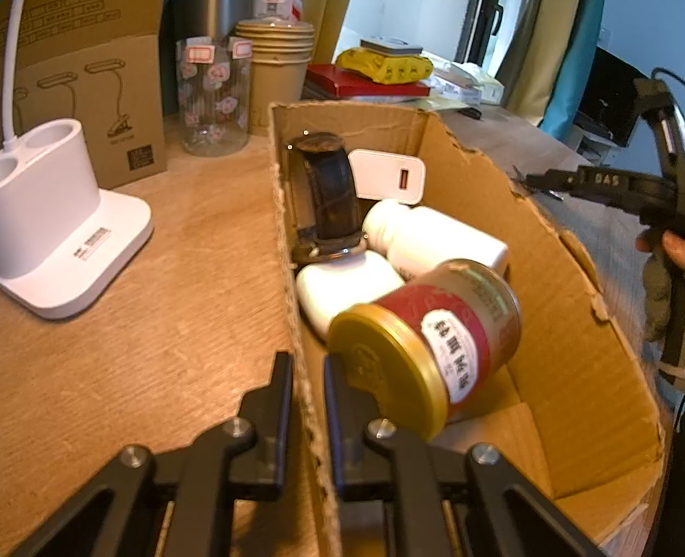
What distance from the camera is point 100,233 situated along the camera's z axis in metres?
0.164

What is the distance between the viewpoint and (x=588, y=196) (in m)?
0.253

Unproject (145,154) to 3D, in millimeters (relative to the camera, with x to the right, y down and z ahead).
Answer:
(-153, -99, 220)

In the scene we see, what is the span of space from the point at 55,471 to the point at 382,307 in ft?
0.493

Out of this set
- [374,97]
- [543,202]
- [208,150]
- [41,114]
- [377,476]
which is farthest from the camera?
[374,97]

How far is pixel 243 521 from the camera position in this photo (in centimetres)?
9.7

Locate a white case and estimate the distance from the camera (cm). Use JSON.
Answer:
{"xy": [345, 290], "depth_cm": 15.2}

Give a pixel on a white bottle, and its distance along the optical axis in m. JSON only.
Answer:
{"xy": [438, 238], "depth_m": 0.162}

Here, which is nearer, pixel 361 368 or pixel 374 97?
pixel 361 368

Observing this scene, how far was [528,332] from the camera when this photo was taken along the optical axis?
5.91 inches

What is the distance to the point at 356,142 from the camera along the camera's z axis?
23.8 centimetres

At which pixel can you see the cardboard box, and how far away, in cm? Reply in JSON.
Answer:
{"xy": [581, 342], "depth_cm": 11.9}

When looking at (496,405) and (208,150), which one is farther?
(208,150)

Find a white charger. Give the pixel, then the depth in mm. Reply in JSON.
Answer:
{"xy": [389, 175], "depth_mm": 192}

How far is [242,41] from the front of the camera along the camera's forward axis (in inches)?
8.21

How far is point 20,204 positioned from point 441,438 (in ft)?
0.777

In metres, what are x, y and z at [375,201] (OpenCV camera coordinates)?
(0.021, -0.047, 0.204)

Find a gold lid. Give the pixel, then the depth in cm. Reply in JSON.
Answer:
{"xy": [422, 348], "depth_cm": 9.6}

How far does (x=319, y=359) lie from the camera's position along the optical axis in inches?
5.88

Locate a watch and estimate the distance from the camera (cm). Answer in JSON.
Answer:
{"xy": [328, 194], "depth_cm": 14.1}

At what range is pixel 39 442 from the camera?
88 millimetres

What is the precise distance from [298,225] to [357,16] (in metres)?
2.530

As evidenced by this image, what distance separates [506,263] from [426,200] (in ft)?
0.323
